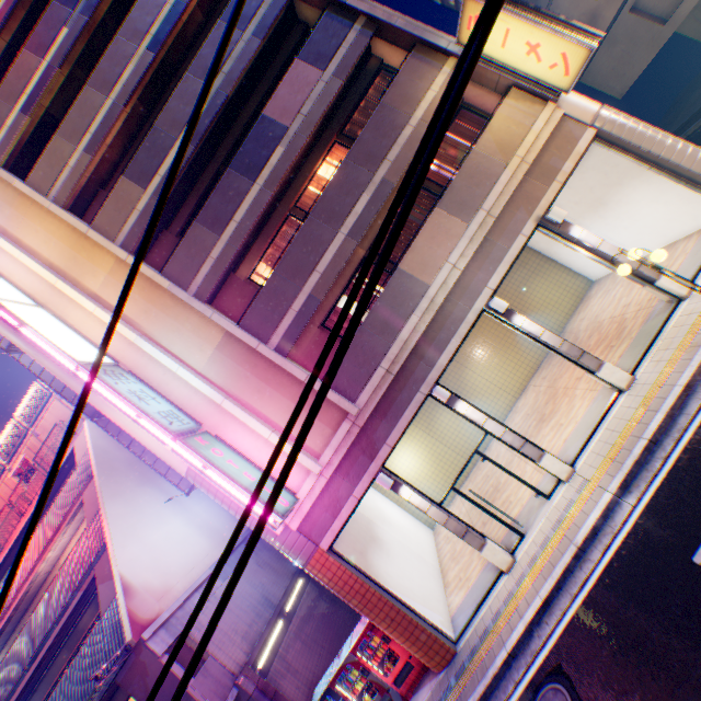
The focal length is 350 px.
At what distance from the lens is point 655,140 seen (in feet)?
31.1

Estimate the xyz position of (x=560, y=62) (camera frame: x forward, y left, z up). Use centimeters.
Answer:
(863, -517, 708)

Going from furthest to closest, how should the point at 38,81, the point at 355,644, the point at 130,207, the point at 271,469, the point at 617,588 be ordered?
the point at 38,81, the point at 130,207, the point at 355,644, the point at 617,588, the point at 271,469

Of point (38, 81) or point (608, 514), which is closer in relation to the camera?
point (608, 514)

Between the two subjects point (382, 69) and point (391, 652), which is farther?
point (382, 69)

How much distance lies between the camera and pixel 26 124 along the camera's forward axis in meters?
12.4

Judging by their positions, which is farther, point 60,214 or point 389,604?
point 60,214

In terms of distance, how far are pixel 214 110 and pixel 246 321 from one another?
7.00m

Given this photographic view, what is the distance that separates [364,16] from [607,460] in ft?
46.7

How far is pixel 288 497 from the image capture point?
950 cm

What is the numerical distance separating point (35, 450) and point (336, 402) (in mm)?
18891

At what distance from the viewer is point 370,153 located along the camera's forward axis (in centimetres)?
1042

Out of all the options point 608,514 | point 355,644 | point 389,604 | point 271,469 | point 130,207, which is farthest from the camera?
point 130,207

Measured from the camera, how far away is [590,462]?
8805 mm

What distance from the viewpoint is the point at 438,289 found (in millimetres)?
9938

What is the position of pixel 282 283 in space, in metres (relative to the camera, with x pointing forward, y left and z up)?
(10.53, 2.06, 2.02)

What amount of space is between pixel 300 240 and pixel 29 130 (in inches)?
454

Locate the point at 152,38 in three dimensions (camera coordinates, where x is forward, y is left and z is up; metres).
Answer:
(11.80, 6.65, 10.49)

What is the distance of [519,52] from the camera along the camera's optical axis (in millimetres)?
8961

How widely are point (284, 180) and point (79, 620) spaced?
17.7m

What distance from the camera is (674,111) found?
826 inches

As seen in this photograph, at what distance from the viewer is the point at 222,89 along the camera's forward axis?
444 inches

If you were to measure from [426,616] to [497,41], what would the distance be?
15.6 m
